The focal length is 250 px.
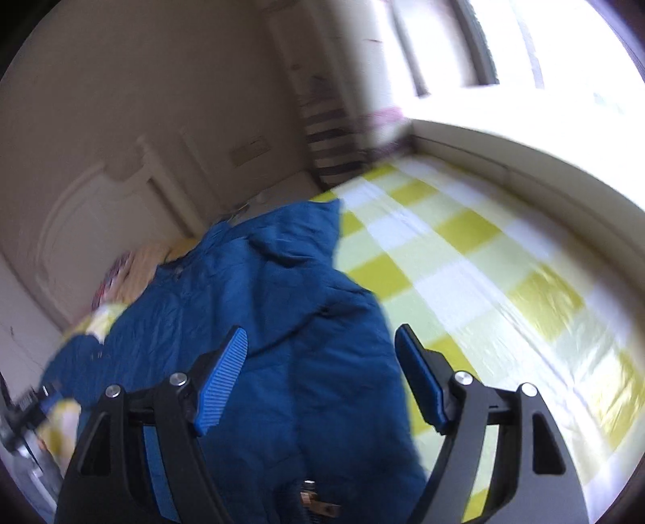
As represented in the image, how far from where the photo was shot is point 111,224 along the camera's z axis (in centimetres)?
91.8

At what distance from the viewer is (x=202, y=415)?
5.9 cm

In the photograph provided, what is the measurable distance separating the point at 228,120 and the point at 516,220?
1.055 meters

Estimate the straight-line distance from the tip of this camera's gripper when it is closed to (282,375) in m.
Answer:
0.052

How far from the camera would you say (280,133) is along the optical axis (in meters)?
0.947

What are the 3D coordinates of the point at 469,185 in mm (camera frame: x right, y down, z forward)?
(171, -93, 242)

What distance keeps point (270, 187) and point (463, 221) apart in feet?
3.049

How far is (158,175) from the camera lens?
0.870 meters

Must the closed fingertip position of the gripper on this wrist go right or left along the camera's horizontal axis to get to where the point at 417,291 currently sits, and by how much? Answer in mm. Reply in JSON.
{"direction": "right", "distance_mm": 72}

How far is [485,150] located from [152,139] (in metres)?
1.174

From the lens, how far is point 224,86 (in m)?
0.772

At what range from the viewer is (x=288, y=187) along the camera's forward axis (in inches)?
36.19

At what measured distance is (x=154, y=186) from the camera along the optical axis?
0.900m

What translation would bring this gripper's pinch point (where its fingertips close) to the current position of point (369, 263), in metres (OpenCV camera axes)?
(0.043, -0.039, 0.097)

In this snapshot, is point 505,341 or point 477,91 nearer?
point 505,341

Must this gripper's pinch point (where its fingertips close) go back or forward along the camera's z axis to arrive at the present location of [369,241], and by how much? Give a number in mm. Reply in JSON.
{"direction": "forward", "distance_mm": 118}

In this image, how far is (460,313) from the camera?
15.0cm

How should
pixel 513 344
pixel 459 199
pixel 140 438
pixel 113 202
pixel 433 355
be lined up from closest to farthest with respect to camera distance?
pixel 140 438
pixel 433 355
pixel 513 344
pixel 459 199
pixel 113 202

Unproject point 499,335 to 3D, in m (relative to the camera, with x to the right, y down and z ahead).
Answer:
(0.113, 0.044, 0.124)

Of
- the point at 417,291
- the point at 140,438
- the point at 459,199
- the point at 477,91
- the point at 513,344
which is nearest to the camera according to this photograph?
the point at 140,438

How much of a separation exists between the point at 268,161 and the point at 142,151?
1.935 ft

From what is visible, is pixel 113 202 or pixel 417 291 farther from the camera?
pixel 113 202

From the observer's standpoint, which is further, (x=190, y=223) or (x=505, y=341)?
(x=190, y=223)

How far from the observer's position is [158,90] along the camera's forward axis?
2.261 ft

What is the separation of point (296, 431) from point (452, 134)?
38.4 centimetres

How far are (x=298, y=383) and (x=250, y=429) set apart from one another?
0.045 metres

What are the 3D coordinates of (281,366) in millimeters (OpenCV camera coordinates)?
(-28, 69, 160)
